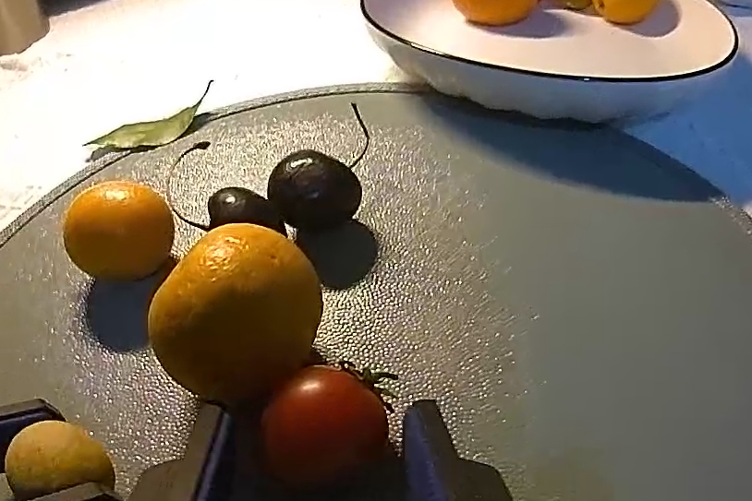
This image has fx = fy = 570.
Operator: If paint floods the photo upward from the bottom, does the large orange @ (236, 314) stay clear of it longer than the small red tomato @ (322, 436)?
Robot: yes
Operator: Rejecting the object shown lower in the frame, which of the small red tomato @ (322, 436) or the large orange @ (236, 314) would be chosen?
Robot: the large orange
